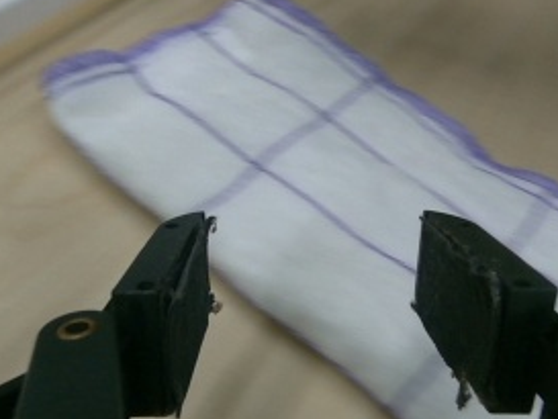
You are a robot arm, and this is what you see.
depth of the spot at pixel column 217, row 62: 23 centimetres
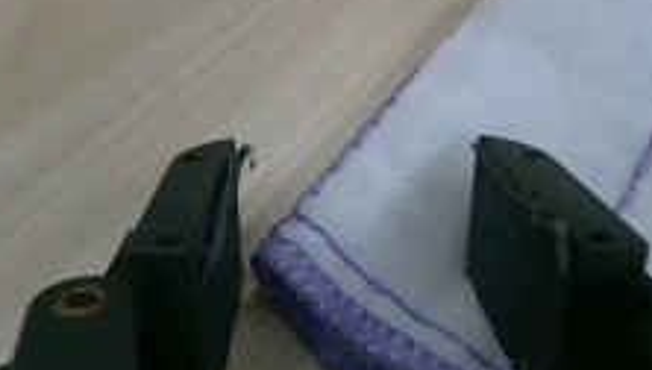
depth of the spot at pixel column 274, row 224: 11 centimetres
